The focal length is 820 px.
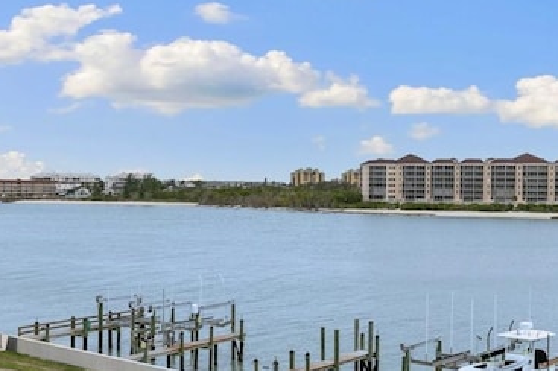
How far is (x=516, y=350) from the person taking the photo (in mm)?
34404

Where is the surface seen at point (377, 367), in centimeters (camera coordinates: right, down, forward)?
(438, 805, 3580)

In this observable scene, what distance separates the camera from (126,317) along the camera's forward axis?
43830 millimetres

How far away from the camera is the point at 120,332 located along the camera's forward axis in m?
47.1

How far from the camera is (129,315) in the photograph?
45118mm

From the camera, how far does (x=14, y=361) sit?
103ft

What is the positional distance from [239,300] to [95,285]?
1519 centimetres

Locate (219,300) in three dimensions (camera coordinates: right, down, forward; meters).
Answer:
(-4.27, 8.35, 59.54)

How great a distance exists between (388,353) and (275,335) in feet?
25.7

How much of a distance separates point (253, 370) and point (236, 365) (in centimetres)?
139

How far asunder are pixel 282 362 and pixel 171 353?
21.2 feet

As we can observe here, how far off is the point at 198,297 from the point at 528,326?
114 feet

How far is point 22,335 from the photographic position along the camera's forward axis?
3855 centimetres

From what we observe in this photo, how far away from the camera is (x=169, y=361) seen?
37474 mm

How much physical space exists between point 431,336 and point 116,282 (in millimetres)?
33443

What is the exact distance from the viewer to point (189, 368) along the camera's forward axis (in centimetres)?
3927

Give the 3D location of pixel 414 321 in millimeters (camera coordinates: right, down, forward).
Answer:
(8477, 8537, 50520)

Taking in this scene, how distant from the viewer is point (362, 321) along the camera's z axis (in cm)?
5034
